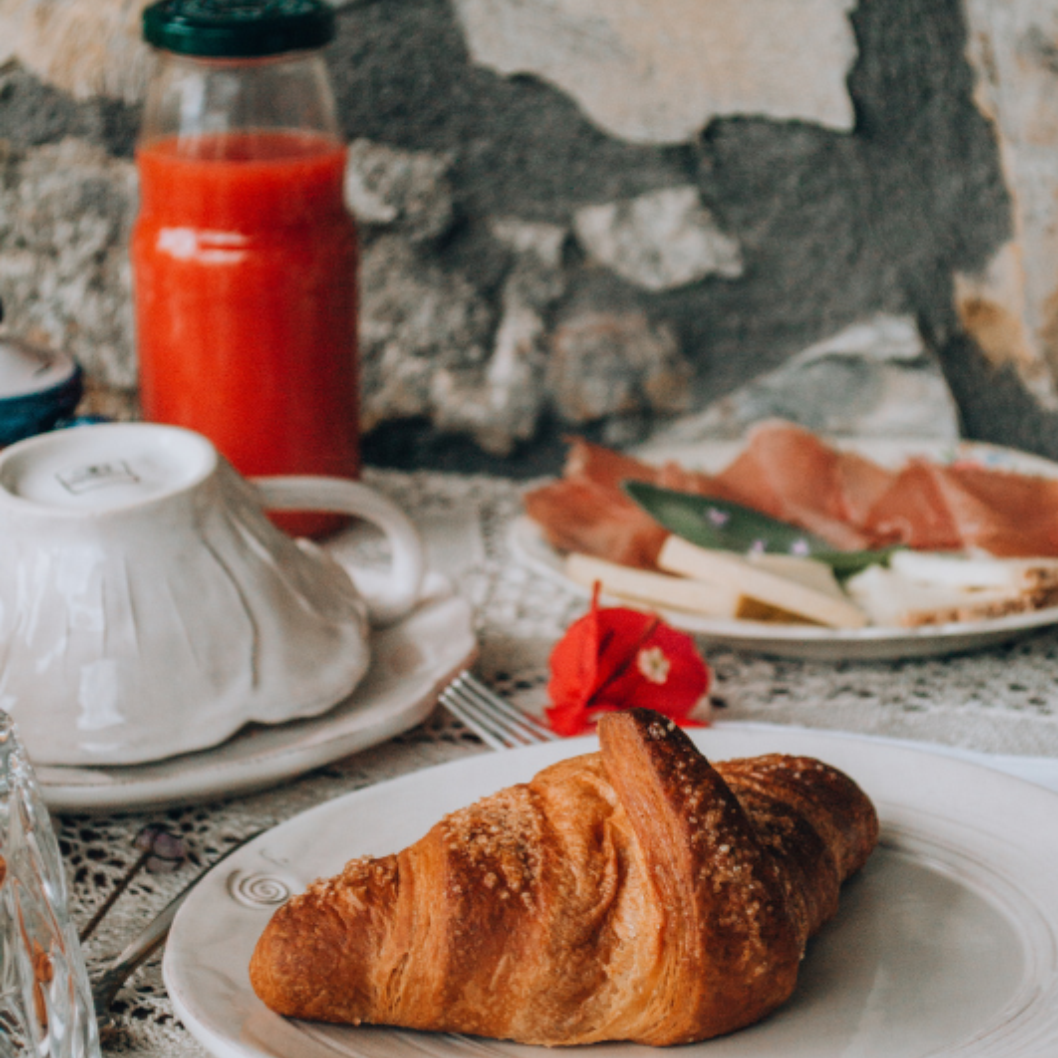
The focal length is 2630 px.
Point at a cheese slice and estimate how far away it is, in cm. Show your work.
Pixel: (760, 584)
Endpoints: (660, 550), (865, 622)
Span in the image = sqrt((865 - 660)**2 + (622 - 550)**2) = 217 px
Real span ~ 7.2 cm
Depth = focal length * real span / span in the image = 2630 * 7.2 / 217 = 87.3 cm
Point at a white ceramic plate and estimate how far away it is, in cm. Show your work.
Pixel: (293, 744)
Endpoints: (54, 807), (473, 648)
Span in the image = sqrt((473 - 54)**2 + (807 - 648)**2) = 448 px
Real span ~ 13.1 cm
Depth = focal length * real span / span in the image = 2630 * 13.1 / 448 = 76.9 cm
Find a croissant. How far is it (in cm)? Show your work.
Pixel: (584, 901)
Endpoints: (250, 973), (871, 835)
Span in the image = sqrt((871 - 250)**2 + (973 - 835)**2) = 636 px
Real span ~ 15.2 cm
Depth = focal length * real span / span in the image = 2630 * 15.2 / 636 = 62.9 cm
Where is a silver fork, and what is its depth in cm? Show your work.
Pixel: (455, 700)
Endpoints: (92, 983), (511, 704)
Span in the image = sqrt((511 - 92)**2 + (983 - 704)**2) = 503 px
Real span ~ 15.1 cm
Depth = focal length * real span / span in the image = 2630 * 15.1 / 503 = 79.0 cm
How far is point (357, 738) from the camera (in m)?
0.768
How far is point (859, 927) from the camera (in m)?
0.671
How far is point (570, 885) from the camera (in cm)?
63.2
